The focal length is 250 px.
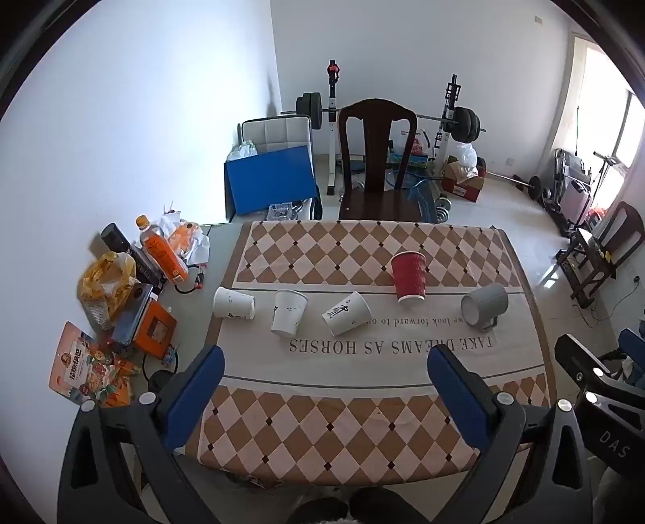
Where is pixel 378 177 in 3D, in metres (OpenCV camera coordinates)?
(0.310, -0.548, 1.319)

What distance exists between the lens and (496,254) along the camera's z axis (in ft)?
2.13

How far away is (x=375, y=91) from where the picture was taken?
5.798 ft

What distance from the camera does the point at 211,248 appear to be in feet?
2.33

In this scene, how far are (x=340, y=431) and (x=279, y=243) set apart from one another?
0.52 metres

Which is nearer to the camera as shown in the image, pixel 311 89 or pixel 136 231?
pixel 136 231

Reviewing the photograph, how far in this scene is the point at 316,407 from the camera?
0.44 metres

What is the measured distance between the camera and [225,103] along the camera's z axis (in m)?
0.96

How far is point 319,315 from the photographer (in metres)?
0.57

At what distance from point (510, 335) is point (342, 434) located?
47.8 cm

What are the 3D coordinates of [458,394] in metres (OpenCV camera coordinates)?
(0.054, 0.049, 0.081)

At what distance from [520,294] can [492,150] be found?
7.818ft

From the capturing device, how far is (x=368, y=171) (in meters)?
1.30

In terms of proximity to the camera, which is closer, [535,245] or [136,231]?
[136,231]

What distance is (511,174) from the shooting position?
2.18 metres

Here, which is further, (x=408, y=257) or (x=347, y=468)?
(x=408, y=257)

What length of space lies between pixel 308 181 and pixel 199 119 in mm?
654

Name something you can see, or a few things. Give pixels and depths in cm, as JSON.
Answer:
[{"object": "dark wooden dining chair", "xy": [377, 161], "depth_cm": 125.3}, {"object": "barbell rack", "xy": [451, 117], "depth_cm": 158.8}, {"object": "orange drink bottle", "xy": [161, 250], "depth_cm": 52.2}]
